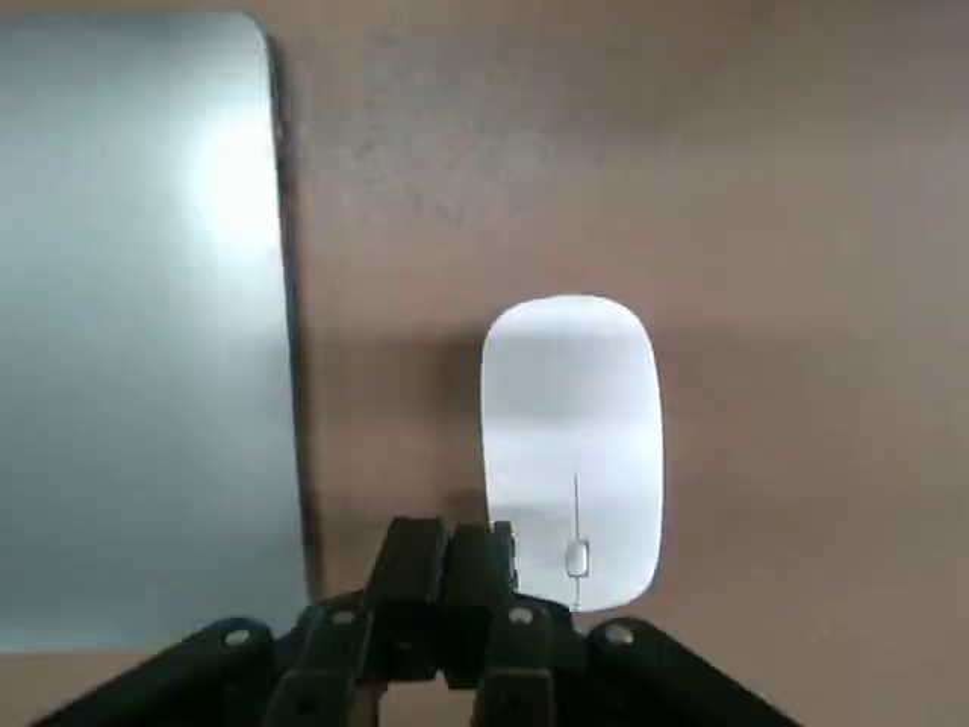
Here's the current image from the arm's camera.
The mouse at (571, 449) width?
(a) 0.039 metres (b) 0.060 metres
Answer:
(b)
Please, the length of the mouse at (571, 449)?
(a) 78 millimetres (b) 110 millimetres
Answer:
(b)
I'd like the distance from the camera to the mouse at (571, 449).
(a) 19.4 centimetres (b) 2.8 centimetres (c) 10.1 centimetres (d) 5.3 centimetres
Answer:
(a)
